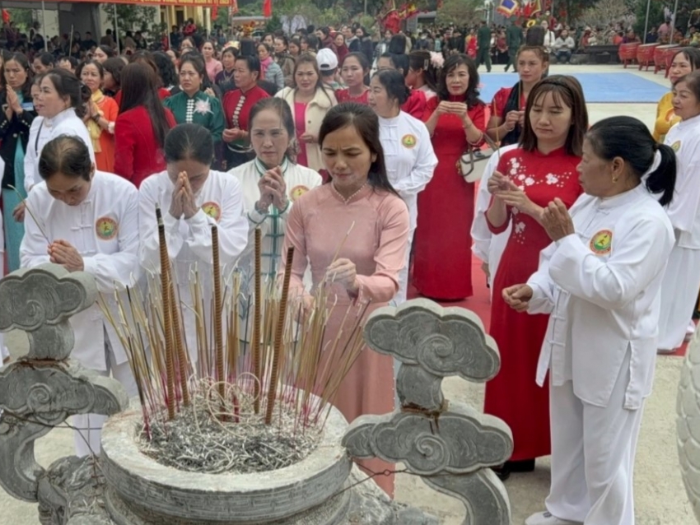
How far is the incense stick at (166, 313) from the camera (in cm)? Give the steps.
Opposite edges: (160, 212), (172, 418)
Actual size: about 36.1 cm
Size in the image = sqrt((172 - 160)^2 + (418 - 212)^2) = 206 px
Focal length: about 800 px
Distance = focal length * actual size / size in the image = 800 * 36.1 / 206 = 140.2 cm
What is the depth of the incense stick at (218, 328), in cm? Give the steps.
Opposite edges: (215, 227), (221, 409)
Actual size: about 33.2 cm
Size in the image = sqrt((221 - 215)^2 + (409 - 227)^2) = 182 px
Distance = focal length * actual size / size in the image = 800 * 33.2 / 182 = 145.9 cm
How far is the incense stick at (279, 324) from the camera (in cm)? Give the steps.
Opposite edges: (289, 246), (269, 424)
Actual size: about 31.1 cm
Size in the image = sqrt((289 - 269)^2 + (424 - 246)^2) = 179 px
Distance = focal length * actual size / size in the image = 800 * 31.1 / 179 = 139.0 cm
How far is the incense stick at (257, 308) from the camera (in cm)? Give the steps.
Opposite edges: (257, 227), (257, 413)
Actual size: about 33.7 cm
Size in the image = 413 - 227 = 186 px
Distance = focal length * actual size / size in the image = 800 * 33.7 / 186 = 144.9 cm
